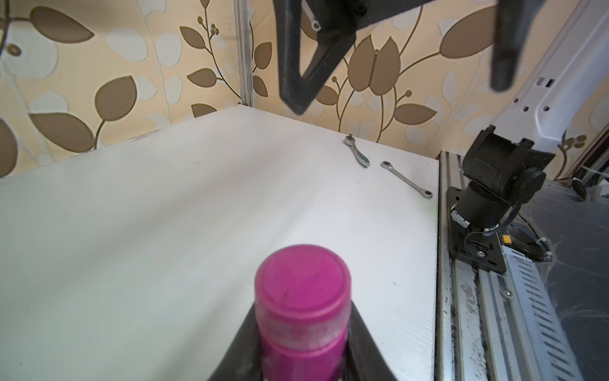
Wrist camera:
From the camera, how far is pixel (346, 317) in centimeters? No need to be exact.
7 cm.
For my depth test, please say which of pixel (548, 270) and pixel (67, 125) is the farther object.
Pixel (67, 125).
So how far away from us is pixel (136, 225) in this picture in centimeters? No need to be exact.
32 cm.
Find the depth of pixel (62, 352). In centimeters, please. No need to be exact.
19 cm.
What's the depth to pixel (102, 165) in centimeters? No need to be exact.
43 cm.
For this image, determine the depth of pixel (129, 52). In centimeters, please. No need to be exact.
50 cm.
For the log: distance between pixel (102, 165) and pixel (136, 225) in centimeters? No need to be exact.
22 cm.
